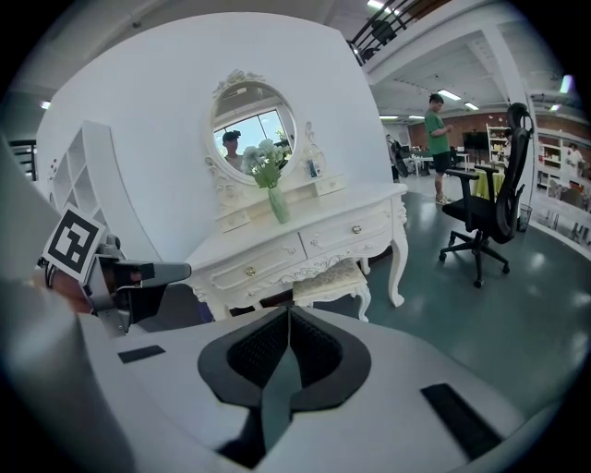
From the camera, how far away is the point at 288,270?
50.9 centimetres

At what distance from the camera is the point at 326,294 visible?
61.0 cm

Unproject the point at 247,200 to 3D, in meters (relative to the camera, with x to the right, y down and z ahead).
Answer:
(-0.255, -0.195, 0.722)

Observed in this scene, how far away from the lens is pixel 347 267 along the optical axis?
64.7 centimetres

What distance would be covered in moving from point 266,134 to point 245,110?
0.19 metres

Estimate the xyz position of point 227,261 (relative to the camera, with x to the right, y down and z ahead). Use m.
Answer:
(-0.215, 0.081, 0.424)

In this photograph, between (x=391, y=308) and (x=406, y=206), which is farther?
(x=406, y=206)

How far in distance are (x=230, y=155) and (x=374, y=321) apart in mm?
1300

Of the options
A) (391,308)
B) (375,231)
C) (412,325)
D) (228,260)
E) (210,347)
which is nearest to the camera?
(210,347)

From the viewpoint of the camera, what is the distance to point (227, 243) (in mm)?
502

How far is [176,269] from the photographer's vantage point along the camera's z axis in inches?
6.18

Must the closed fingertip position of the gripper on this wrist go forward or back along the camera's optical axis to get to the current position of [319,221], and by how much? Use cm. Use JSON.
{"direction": "forward", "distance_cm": 33.7}

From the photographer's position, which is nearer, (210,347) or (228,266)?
(210,347)

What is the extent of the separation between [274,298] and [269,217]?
0.76m

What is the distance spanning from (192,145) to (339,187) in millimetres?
833

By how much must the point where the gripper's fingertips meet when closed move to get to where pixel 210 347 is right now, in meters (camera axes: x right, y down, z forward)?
(-0.033, -0.001, -0.057)

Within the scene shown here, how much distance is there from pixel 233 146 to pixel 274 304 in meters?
1.17

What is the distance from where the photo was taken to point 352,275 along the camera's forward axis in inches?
23.89

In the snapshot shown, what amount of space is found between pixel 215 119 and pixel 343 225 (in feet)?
2.79

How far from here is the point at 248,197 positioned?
72.4 centimetres

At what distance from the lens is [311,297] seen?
619 mm

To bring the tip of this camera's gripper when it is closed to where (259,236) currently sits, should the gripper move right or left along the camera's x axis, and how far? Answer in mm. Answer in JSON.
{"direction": "left", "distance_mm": 105}

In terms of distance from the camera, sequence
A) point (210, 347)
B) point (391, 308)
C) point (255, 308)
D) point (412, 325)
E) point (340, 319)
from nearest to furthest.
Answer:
point (210, 347) → point (340, 319) → point (412, 325) → point (391, 308) → point (255, 308)

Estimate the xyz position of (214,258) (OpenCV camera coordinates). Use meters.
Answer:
(-0.254, 0.068, 0.411)

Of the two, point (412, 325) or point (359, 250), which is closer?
point (359, 250)

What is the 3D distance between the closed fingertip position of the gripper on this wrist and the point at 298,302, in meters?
0.58

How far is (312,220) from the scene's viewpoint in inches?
17.30
